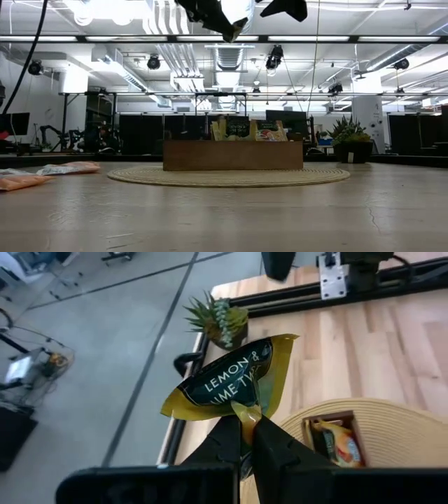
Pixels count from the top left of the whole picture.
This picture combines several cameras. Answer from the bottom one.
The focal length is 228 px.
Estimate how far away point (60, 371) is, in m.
2.578
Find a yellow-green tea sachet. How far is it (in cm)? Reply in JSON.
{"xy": [228, 381], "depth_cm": 8.9}
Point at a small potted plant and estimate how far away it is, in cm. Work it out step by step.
Position in the image: (219, 318)
Endpoints: (206, 335), (227, 298)
Apparent size = sqrt((227 - 206)^2 + (335 - 298)^2) = 43 px
Physical size ≈ 9.3 cm
Depth = focal length * physical size / apparent size = 228 * 9.3 / 43 = 49.3 cm
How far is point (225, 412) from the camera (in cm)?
9.1
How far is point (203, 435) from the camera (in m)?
0.450
